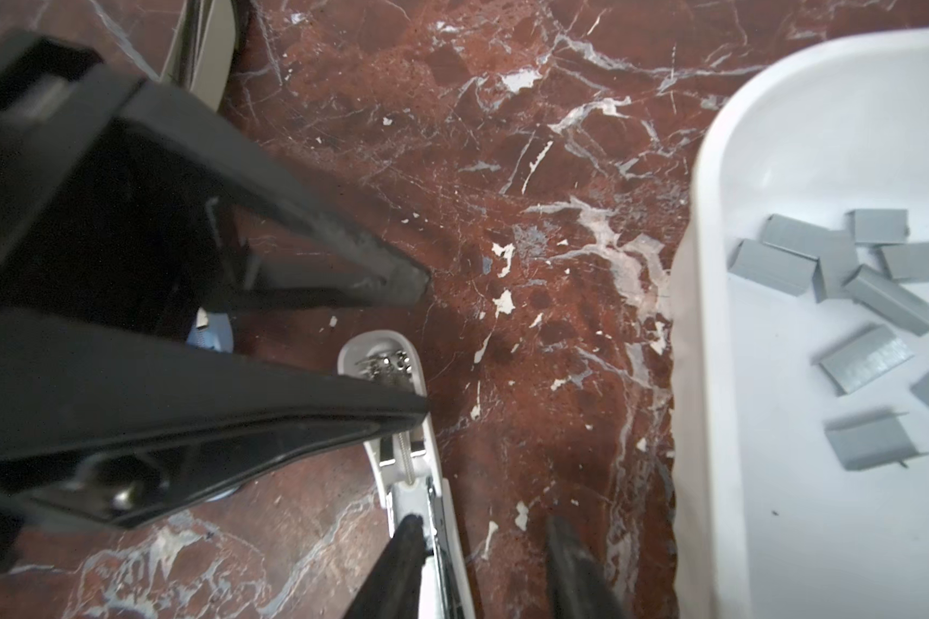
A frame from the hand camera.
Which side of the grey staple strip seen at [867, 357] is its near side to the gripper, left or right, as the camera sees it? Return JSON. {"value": "left"}
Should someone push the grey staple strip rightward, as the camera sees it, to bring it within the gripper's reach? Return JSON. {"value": "no"}
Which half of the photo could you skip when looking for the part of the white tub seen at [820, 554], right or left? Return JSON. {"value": "left"}
